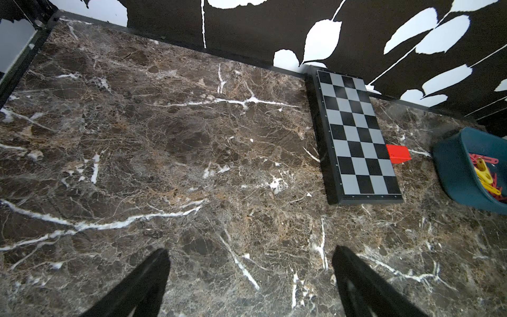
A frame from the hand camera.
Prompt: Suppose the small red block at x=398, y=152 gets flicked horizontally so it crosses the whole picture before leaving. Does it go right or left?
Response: left

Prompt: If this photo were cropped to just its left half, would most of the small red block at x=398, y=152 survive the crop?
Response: no

